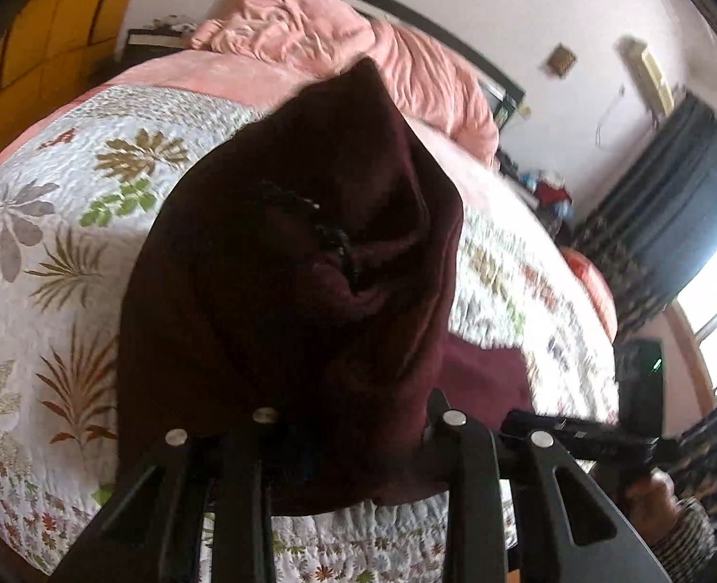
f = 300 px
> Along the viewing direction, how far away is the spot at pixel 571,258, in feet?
4.3
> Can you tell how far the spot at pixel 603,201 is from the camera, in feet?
6.8
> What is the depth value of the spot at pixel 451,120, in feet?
4.0
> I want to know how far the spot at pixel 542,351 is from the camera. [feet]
1.5
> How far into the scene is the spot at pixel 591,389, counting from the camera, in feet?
1.5
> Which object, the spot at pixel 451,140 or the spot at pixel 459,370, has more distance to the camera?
spot at pixel 451,140
